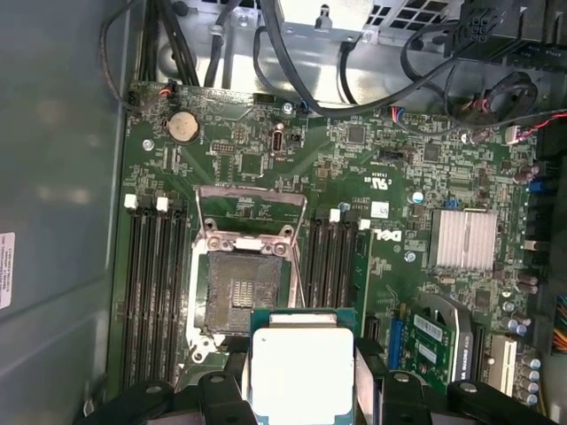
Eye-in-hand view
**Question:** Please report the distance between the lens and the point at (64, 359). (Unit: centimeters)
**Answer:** 19.3 cm

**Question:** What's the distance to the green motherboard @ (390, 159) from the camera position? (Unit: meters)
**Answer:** 0.256 m

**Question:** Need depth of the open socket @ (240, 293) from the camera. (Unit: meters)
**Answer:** 0.250 m

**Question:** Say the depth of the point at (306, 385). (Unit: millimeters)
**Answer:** 141 mm

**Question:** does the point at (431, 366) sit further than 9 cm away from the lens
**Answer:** yes

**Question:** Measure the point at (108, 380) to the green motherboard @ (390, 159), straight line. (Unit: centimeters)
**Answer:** 25.6 cm

